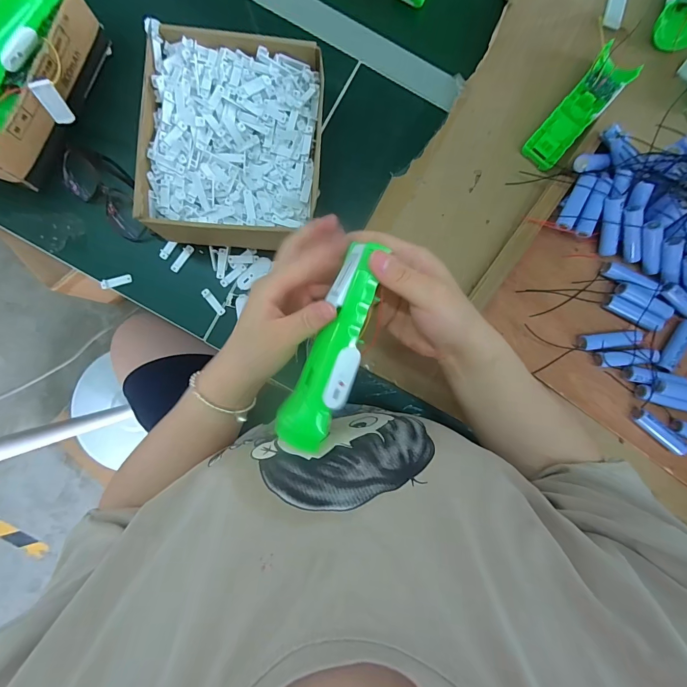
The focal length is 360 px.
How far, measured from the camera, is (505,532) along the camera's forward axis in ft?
0.693

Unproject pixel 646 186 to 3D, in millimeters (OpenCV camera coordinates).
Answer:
(330, -171, 395)

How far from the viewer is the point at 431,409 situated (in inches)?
17.98

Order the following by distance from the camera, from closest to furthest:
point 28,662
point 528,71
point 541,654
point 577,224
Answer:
1. point 541,654
2. point 28,662
3. point 577,224
4. point 528,71

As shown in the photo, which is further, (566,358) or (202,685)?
(566,358)

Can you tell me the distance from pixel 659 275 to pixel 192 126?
0.564m

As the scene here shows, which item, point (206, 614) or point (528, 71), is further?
point (528, 71)

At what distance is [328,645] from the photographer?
16.6cm

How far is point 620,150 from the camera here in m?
0.396

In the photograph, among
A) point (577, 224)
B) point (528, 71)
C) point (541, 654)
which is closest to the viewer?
point (541, 654)

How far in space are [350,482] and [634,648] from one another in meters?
0.163

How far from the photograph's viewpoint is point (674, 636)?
0.161 metres

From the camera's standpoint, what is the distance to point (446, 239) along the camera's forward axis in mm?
449

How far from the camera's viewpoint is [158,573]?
0.222m

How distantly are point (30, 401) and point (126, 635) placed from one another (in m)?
1.321

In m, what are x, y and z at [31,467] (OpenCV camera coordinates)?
(-1.050, 0.418, 1.219)

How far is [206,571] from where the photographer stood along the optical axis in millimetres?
212

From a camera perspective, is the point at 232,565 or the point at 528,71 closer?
the point at 232,565

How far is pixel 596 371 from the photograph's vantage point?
0.436 metres

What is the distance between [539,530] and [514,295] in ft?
0.980

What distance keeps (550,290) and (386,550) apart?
0.373 metres

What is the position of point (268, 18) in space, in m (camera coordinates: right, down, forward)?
(-0.092, -0.400, 0.447)

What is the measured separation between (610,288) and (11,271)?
152.9 centimetres
